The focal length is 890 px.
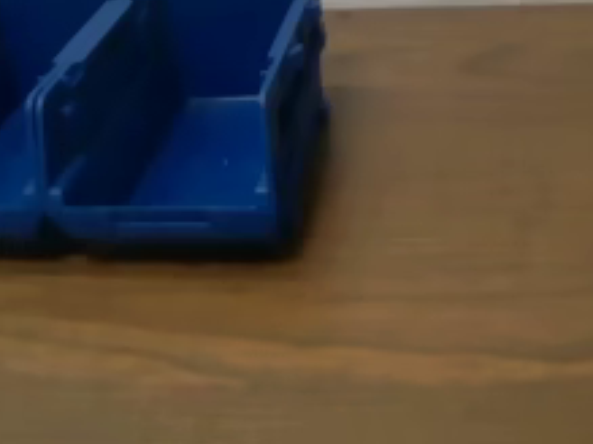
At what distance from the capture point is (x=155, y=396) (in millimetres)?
337

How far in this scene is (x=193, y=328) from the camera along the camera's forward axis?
36.3 cm

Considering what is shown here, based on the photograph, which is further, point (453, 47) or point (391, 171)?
point (453, 47)

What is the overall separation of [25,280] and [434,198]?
185 millimetres

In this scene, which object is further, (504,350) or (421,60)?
(421,60)

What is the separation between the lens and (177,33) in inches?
19.07

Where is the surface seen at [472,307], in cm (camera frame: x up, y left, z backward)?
(-3.3, -7.0, -35.2)

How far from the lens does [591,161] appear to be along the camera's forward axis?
0.423 metres

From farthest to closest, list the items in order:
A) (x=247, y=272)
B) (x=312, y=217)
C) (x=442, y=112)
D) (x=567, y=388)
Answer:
1. (x=442, y=112)
2. (x=312, y=217)
3. (x=247, y=272)
4. (x=567, y=388)

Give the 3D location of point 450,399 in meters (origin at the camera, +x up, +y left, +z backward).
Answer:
(-0.062, -0.055, -0.318)

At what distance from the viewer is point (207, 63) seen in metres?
0.494

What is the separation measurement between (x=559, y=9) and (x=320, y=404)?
35.7cm

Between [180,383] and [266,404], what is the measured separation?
0.117ft

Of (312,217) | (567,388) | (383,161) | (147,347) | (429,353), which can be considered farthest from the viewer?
(383,161)

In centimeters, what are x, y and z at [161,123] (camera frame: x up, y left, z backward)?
(5.3, 7.0, -47.3)

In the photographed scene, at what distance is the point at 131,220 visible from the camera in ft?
1.233

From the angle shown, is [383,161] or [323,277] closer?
[323,277]

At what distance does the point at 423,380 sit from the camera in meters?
0.326

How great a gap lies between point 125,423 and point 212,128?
195mm

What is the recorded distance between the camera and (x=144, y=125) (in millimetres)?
454

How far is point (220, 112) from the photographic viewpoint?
0.492 m

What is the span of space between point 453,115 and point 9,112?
24.9 cm

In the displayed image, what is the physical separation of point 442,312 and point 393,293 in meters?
0.023
